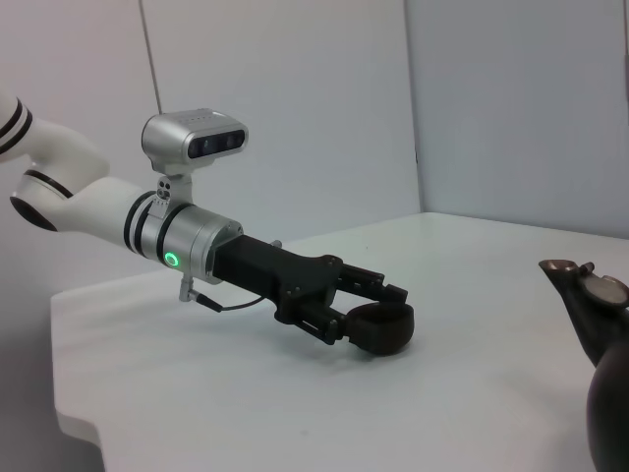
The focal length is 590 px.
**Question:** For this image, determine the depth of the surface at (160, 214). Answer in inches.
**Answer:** 19.4 inches

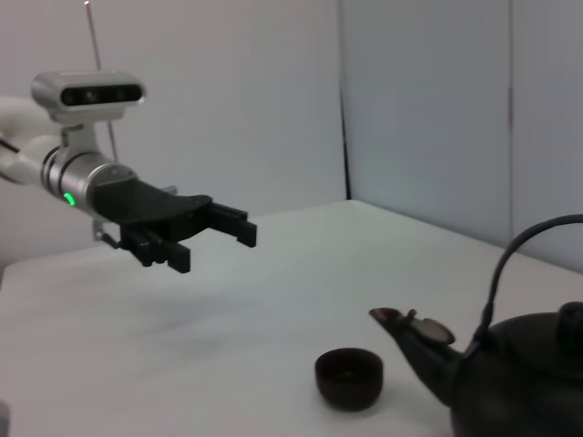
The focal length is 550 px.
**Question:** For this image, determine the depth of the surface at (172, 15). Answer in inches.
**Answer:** 33.3 inches

